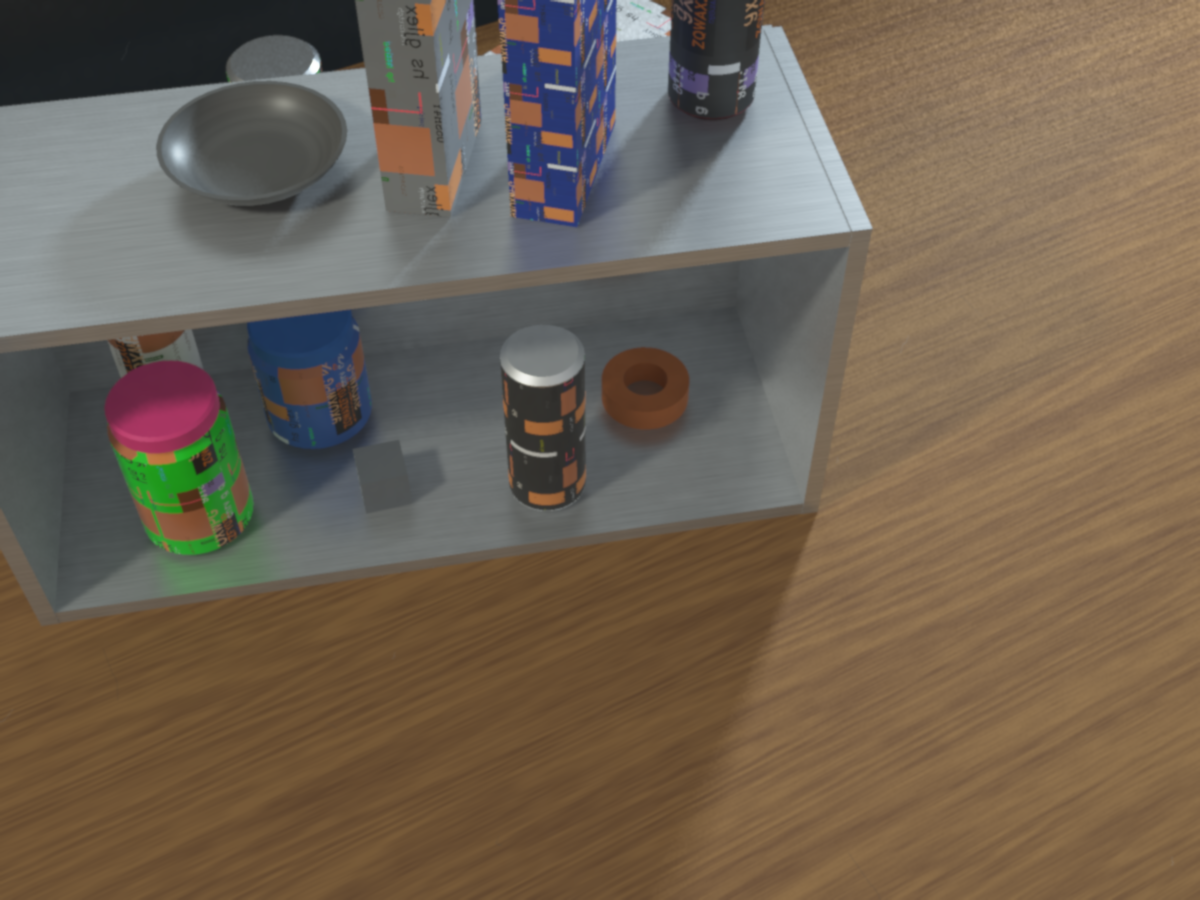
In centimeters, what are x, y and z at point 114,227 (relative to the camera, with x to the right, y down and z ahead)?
(-27.0, -12.4, 81.3)

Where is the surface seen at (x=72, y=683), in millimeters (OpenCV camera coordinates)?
(-333, 148, 924)

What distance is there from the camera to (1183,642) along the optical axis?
0.945 meters

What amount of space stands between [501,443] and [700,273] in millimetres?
201

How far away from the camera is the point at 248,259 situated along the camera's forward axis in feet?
2.614

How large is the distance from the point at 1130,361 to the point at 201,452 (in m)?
0.682

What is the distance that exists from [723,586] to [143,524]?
387 mm

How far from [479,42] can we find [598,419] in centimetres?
48.9

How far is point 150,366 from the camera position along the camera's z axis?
919 mm

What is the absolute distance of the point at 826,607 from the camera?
96.2cm

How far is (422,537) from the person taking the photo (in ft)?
3.226

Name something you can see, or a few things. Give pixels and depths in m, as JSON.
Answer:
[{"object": "jar", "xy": [311, 377], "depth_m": 0.971}, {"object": "bowl", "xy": [252, 142], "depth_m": 0.855}]

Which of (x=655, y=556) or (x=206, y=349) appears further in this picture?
(x=206, y=349)

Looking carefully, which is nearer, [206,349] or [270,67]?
[206,349]

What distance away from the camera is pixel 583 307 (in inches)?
43.17

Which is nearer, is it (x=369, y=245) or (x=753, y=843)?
(x=369, y=245)

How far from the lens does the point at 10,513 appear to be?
0.876 metres

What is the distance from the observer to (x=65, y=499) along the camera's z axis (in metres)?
1.003
